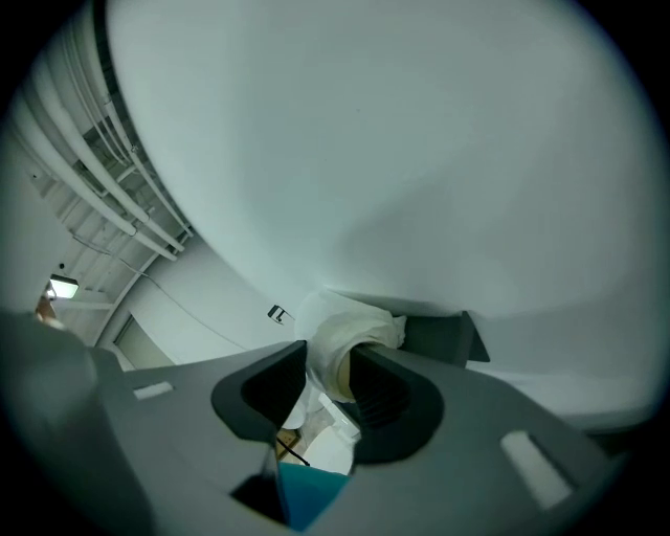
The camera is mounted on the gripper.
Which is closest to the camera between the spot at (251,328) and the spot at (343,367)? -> The spot at (343,367), by the look of it.
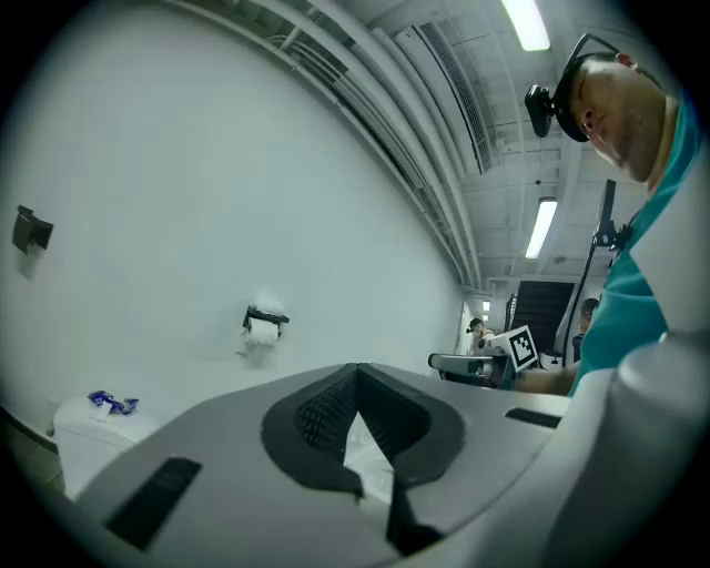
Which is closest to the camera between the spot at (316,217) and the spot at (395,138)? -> The spot at (316,217), by the look of it.
